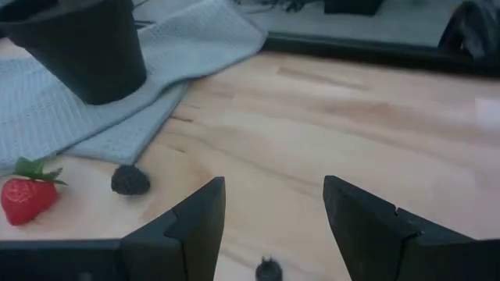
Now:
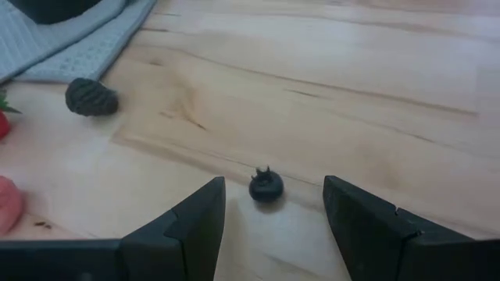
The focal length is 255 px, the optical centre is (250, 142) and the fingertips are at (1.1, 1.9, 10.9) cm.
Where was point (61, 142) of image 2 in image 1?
[99, 215]
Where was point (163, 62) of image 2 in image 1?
[187, 149]
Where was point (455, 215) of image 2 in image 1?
out of view
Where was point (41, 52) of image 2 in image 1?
[88, 131]
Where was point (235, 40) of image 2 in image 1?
[246, 136]
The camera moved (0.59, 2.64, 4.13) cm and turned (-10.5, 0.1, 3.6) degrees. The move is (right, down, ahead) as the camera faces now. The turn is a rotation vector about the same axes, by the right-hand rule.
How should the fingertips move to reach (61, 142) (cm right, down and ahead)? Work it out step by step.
Same point in image 1: (99, 215)
Lens distortion: small
With the camera's turn undone = (99, 215) rotated by (10.5, -0.1, -3.6) degrees = (107, 175)
Disparity in x = 107 - 61 = 46 px
Pixels from centre = 107 - 250 = -143 px
Depth = (focal length * move right - pixels from centre * move ahead) / disparity = (255 * 0.59 - (-143) * 4.13) / 46 = (150.45 - (-590.59)) / 46 = 741.04 / 46 = 16.1 cm
Right of the camera ~ -12.1 cm
Down from the camera ~ 0.0 cm
From the fingertips = (right, down, depth) - fingertips = (-12.1, 0.0, 16.1) - (1.1, 1.9, 10.9) = (-13.2, -1.9, 5.2) cm
Between the fingers? no
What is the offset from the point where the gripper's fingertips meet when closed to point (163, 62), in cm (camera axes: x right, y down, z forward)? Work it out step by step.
Same point in image 1: (187, 149)
Lens distortion: small
With the camera's turn undone = (187, 149) rotated by (10.5, -0.1, -3.6) degrees = (185, 106)
Disparity in y = 106 - 62 = 44 px
Pixels from centre = 106 - 142 = -36 px
Depth = (focal length * move down - pixels from centre * move ahead) / disparity = (255 * 2.64 - (-36) * 4.13) / 44 = (673.2 - (-148.68)) / 44 = 821.88 / 44 = 18.7 cm
Right of the camera = (x - centre x) * depth / focal length = (163 - 250) * 18.7 / 255 = -6.4 cm
Down from the camera = (y - centre y) * depth / focal length = (62 - 142) * 18.7 / 255 = -5.9 cm
From the fingertips = (right, down, depth) - fingertips = (-6.4, -5.9, 18.7) - (1.1, 1.9, 10.9) = (-7.5, -7.8, 7.8) cm
Between the fingers? no
